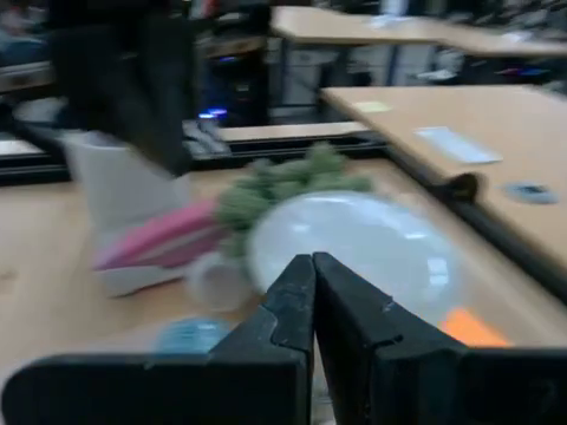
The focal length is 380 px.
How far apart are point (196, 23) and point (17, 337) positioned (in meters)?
0.296

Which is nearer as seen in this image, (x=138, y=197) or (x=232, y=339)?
(x=232, y=339)

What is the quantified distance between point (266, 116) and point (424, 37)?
104.2 cm

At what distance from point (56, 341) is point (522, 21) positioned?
360.3 centimetres

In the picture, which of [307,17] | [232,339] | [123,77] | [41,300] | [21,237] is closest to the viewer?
[232,339]

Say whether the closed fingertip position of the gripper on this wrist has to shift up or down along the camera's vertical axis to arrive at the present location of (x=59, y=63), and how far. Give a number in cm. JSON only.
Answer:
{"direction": "up", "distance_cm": 8.7}

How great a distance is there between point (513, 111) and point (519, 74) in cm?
192.1

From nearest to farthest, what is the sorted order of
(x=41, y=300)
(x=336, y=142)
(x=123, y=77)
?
(x=123, y=77), (x=41, y=300), (x=336, y=142)

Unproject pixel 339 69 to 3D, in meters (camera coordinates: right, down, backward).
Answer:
(0.294, -0.756, -2.019)

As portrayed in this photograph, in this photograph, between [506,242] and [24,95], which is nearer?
[24,95]

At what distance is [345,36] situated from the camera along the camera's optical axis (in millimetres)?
1910

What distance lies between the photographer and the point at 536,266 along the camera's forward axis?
1.382 ft

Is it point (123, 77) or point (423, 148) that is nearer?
point (123, 77)

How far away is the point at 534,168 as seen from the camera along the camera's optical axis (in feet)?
2.267

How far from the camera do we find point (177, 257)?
0.372m

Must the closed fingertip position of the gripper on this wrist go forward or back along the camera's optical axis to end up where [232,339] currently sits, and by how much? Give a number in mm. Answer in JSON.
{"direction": "back", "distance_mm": 48}

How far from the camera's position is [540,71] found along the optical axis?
2.585m

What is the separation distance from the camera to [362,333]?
2.54 inches

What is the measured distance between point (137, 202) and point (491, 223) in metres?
0.421

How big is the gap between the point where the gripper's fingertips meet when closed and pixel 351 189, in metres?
0.208

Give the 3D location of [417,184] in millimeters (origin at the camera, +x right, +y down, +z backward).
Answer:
(205, -43, -593)

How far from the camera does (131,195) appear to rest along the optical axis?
1.296 feet

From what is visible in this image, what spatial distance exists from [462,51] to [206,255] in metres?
2.357

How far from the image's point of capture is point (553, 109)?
1.045 m

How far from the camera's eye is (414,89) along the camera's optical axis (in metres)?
1.138

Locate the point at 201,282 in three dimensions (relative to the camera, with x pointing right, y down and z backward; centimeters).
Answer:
(-7.4, 6.3, -34.6)

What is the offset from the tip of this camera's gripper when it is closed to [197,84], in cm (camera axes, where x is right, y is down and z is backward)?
(-5.6, -8.8, -10.0)
